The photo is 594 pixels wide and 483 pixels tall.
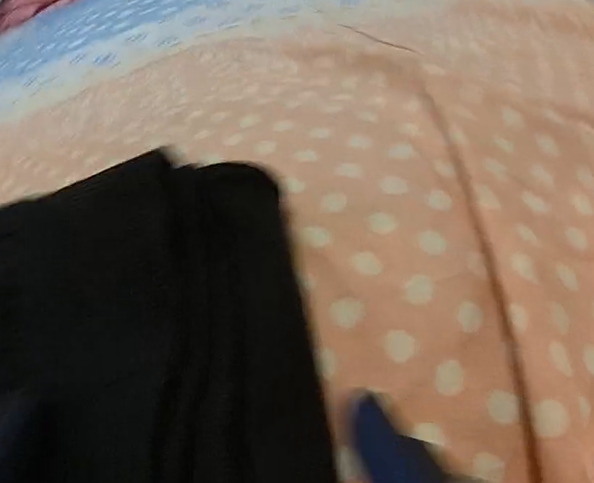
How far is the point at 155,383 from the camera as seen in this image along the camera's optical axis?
96 millimetres

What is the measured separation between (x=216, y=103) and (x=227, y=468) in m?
0.198

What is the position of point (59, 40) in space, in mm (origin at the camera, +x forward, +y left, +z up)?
(617, 377, 351)

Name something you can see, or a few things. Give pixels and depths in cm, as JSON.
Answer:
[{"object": "pants", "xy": [70, 369], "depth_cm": 9.9}, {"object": "peach polka-dot bedspread", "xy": [546, 282], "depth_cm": 12.5}]

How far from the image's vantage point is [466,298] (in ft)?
0.433

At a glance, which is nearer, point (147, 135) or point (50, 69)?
point (147, 135)

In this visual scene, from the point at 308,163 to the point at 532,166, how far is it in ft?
0.303

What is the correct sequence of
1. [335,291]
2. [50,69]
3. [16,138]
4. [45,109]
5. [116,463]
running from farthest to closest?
[50,69], [45,109], [16,138], [335,291], [116,463]

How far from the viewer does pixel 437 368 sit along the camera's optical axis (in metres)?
0.121

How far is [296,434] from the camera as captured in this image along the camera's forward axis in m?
0.100

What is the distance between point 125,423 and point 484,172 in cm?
14.0

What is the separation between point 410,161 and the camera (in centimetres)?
17.1

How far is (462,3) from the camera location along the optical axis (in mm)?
376

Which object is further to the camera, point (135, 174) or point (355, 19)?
point (355, 19)

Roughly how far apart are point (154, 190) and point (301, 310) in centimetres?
5.4

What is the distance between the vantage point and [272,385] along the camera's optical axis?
0.354ft

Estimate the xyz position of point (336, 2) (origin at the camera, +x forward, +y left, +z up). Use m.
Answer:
(0.434, -0.056, 0.257)

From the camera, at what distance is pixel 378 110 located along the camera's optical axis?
198 mm
